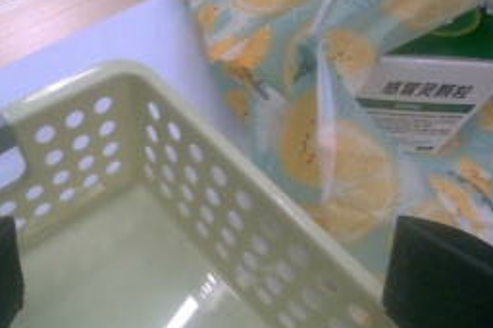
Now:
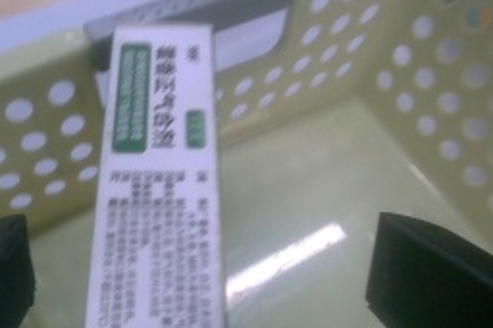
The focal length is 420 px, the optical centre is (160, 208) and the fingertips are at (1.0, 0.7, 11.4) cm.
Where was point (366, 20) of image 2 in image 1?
[108, 132]
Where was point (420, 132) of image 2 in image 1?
[182, 213]
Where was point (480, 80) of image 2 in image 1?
[194, 177]
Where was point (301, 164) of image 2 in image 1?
[89, 257]
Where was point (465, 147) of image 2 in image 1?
[208, 227]
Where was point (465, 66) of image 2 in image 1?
[183, 166]
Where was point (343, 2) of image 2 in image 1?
[71, 129]
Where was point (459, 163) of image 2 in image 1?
[210, 239]
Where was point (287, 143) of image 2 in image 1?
[78, 239]
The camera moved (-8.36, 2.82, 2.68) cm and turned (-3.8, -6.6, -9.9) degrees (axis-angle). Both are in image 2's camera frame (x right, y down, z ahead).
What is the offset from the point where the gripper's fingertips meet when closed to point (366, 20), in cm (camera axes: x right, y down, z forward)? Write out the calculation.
Match in image 1: (108, 132)
Lens distortion: small
Corrected for the turn = (108, 132) rotated by (3.8, 6.6, 9.9) degrees = (172, 100)
Shift in x = 172 - 366 = -194 px
Pixels from centre = 172 - 160 = 12 px
Depth = (focal length * move right - pixels from centre * move ahead) / shift = (420 * (-8.36) - 12 * 2.68) / (-194) = (-3511.2 - 32.16) / (-194) = -3543.36 / (-194) = 18.3 cm
Right of the camera ~ 9.2 cm
Down from the camera ~ -8.3 cm
From the fingertips = (right, down, depth) - fingertips = (9.2, -8.3, 18.3) - (1.0, 0.7, 11.4) = (8.2, -9.0, 6.9) cm
Between the fingers? no
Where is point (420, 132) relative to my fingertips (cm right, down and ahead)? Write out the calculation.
Match in image 1: (182, 213)
Lens distortion: small
Corrected for the turn = (182, 213) rotated by (3.8, 6.6, 9.9) degrees = (232, 193)
Shift in x = 232 - 420 = -188 px
Pixels from centre = 232 - 160 = 72 px
Depth = (focal length * move right - pixels from centre * move ahead) / shift = (420 * (-8.36) - 72 * 2.68) / (-188) = (-3511.2 - 192.96) / (-188) = -3704.16 / (-188) = 19.7 cm
Right of the camera ~ 12.4 cm
Down from the camera ~ -3.6 cm
From the fingertips = (right, down, depth) - fingertips = (12.4, -3.6, 19.7) - (1.0, 0.7, 11.4) = (11.4, -4.3, 8.3) cm
Between the fingers? no
